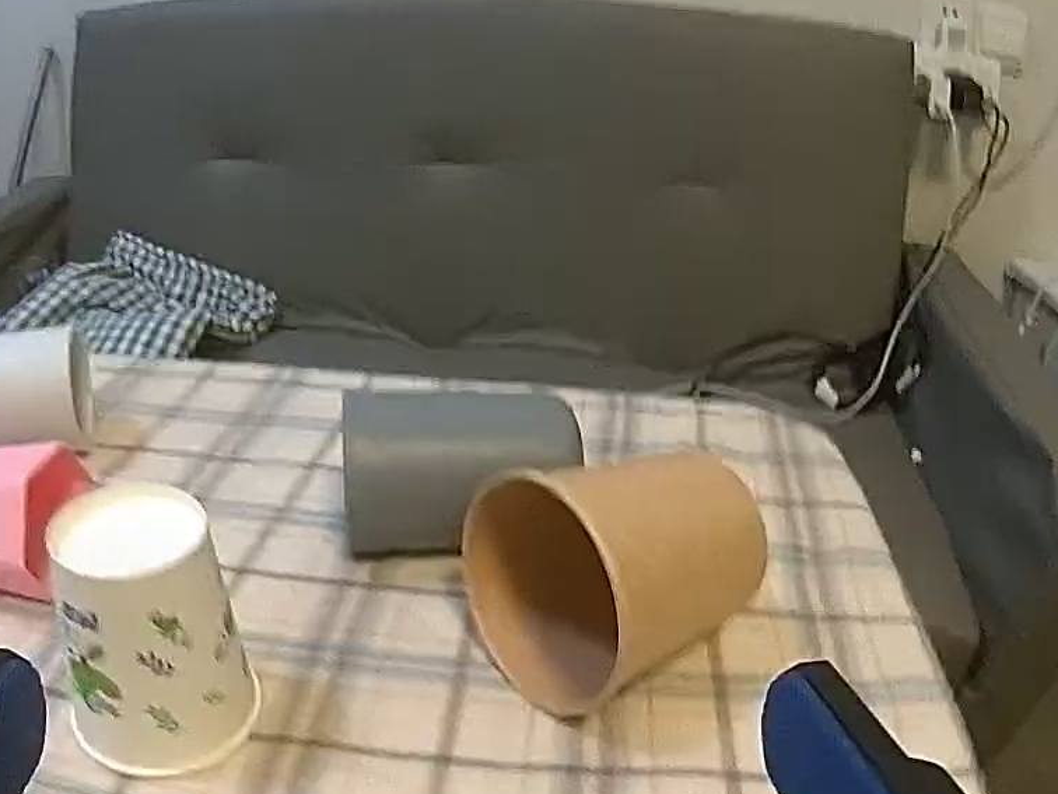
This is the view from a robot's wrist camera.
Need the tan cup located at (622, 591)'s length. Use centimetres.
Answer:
11.5 centimeters
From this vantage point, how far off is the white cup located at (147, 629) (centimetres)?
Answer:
24.4 centimeters
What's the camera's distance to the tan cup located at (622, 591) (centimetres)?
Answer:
25.4 centimeters
